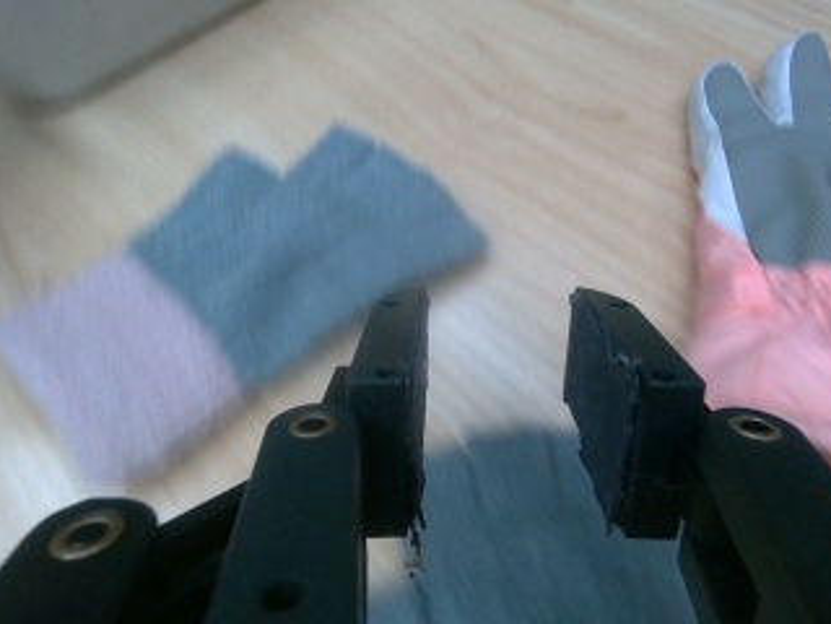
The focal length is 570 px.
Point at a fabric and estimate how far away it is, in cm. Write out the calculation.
Location: (138, 349)
Edge pixels: (45, 409), (408, 166)
Size in the image = sqrt((408 - 45)^2 + (409 - 166)^2) = 437 px
True size ≈ 15.1 cm
Depth = focal length * true size / size in the image = 570 * 15.1 / 437 = 19.7 cm
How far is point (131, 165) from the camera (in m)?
0.252
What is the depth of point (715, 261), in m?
0.185
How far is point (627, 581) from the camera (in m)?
0.150
